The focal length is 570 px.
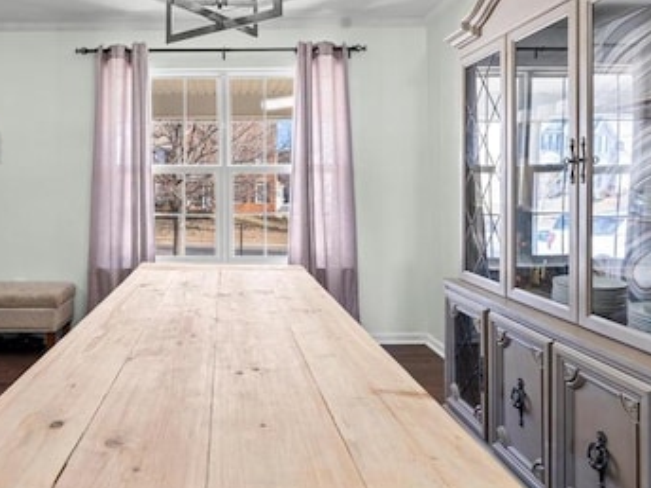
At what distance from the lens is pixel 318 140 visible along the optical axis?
410 centimetres

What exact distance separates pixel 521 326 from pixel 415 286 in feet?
7.53

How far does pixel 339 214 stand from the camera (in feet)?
13.6

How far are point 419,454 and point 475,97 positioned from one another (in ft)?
7.40

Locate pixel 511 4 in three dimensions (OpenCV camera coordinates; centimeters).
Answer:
(68, -91, 228)

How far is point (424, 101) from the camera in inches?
171

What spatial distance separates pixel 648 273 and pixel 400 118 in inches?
110

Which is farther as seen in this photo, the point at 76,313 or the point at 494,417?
the point at 76,313

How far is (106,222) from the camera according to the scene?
3861 mm

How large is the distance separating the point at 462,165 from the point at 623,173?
46.4 inches

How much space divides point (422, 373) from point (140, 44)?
9.59 feet

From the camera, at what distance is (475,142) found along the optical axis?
110 inches

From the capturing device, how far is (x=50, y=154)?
3.93 m

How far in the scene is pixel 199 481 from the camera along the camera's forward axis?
0.63m

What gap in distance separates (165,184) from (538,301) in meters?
2.87

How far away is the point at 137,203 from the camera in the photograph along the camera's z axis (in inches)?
153

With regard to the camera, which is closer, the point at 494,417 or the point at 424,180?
the point at 494,417

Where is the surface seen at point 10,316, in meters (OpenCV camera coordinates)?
(-2.10, 0.50, 3.54)

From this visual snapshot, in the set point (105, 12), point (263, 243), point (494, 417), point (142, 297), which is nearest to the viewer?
point (142, 297)

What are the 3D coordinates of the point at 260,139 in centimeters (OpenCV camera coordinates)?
(-50, -80, 428)

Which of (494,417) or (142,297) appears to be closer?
(142,297)

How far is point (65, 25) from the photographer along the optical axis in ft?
12.6

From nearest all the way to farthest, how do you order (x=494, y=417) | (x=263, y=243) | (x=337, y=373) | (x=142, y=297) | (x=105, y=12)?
(x=337, y=373) < (x=142, y=297) < (x=494, y=417) < (x=105, y=12) < (x=263, y=243)
